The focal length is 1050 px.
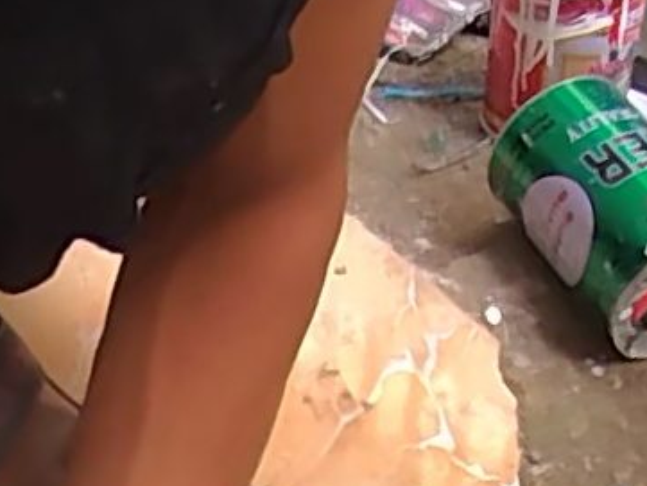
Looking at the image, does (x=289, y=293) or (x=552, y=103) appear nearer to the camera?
(x=289, y=293)

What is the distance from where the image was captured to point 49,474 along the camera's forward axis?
0.45 meters

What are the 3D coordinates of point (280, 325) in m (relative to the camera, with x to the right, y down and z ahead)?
(-0.016, 0.031, 0.400)

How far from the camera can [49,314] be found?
22.62 inches

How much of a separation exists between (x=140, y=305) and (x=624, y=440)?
278mm

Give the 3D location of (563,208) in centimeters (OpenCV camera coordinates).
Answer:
(13.5, -1.9, 58.6)

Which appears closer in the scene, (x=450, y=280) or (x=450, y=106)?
(x=450, y=280)

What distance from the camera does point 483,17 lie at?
0.87 meters

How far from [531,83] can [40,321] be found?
1.181 feet

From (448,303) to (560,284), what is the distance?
7.0 centimetres

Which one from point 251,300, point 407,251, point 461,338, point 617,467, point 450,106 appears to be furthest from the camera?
point 450,106

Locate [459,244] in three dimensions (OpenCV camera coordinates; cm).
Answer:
(8.7, 0.1, 66.5)

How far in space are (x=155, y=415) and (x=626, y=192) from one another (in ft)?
1.01

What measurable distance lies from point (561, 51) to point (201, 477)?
1.428ft

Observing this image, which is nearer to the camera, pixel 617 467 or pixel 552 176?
pixel 617 467

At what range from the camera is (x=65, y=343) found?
0.57m

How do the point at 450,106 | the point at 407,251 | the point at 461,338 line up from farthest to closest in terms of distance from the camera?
the point at 450,106
the point at 407,251
the point at 461,338

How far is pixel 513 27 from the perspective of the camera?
0.72 meters

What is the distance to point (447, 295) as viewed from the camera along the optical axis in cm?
60.8

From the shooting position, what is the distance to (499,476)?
1.645 ft

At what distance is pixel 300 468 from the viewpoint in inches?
19.90

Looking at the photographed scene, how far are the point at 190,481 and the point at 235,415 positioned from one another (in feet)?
0.10

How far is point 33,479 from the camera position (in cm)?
44.7
